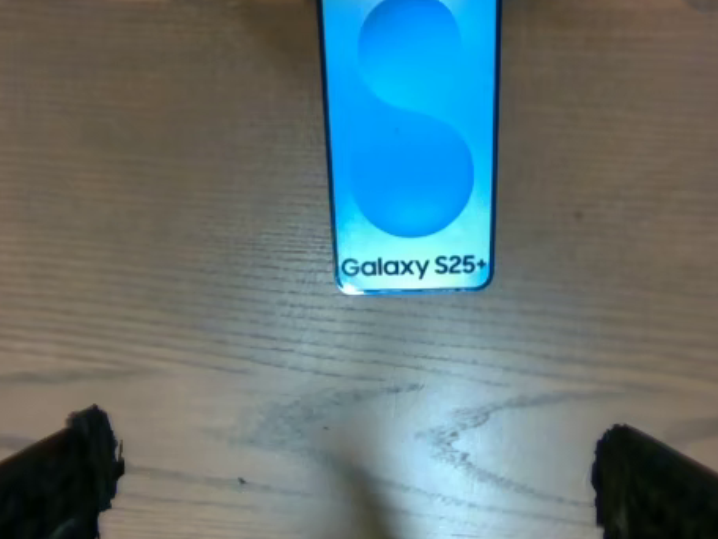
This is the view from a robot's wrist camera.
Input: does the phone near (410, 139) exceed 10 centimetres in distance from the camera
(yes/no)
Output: Yes.
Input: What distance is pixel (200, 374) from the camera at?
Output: Roughly 27.7 centimetres.
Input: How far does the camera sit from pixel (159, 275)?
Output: Roughly 26.2 centimetres.
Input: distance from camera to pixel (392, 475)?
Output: Roughly 29.0 centimetres.
